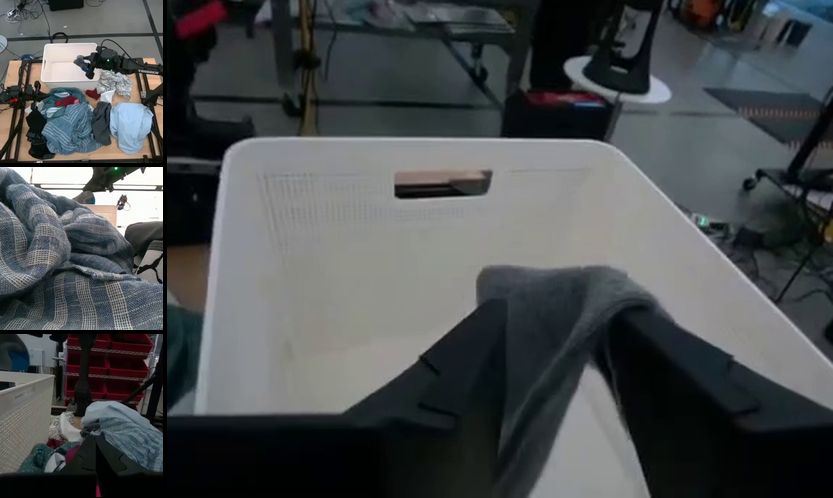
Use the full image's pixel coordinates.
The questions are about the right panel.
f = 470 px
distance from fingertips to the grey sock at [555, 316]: 2 mm
